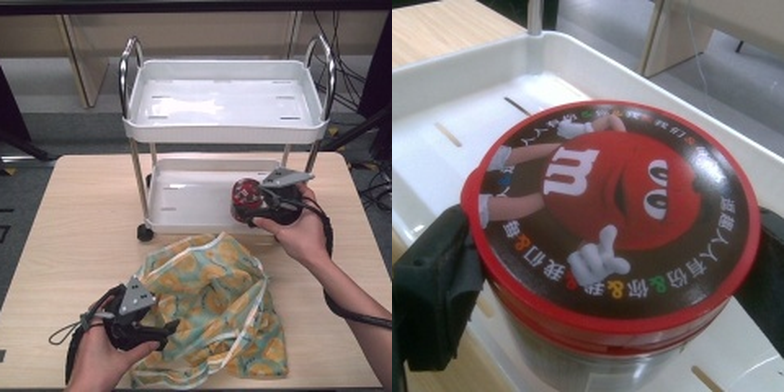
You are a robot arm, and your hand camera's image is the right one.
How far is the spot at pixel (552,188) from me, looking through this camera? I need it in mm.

About 84 mm from the camera.

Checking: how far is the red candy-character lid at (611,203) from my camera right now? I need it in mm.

Its depth is about 82 mm.

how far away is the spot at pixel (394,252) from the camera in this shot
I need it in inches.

It's 8.9 in away.

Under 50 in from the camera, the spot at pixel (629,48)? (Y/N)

N.

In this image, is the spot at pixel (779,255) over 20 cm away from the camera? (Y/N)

N.

